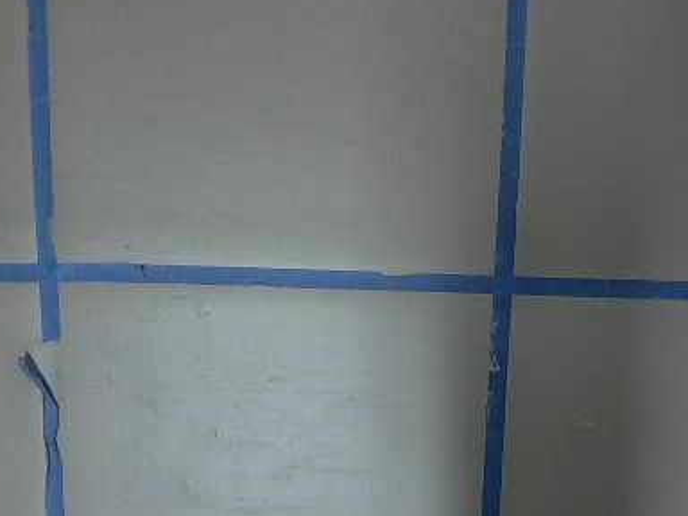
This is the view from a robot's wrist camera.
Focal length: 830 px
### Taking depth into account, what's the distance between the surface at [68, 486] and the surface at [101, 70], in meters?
0.22 m.

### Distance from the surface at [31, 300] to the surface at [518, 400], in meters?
0.27 m.

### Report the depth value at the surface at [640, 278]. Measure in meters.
0.43 m.

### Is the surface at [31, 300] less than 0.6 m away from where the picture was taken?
Yes.

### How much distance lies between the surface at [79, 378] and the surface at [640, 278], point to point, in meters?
0.31 m.

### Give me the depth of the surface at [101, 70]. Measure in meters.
0.44 m.

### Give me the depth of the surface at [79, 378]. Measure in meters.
0.46 m.

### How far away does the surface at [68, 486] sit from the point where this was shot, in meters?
0.47 m.

